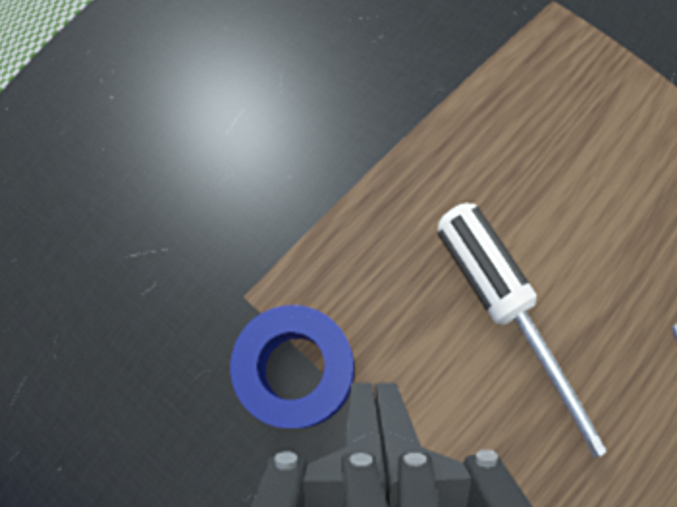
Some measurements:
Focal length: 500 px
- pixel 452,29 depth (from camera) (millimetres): 310
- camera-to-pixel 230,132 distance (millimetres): 295
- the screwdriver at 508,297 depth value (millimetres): 221
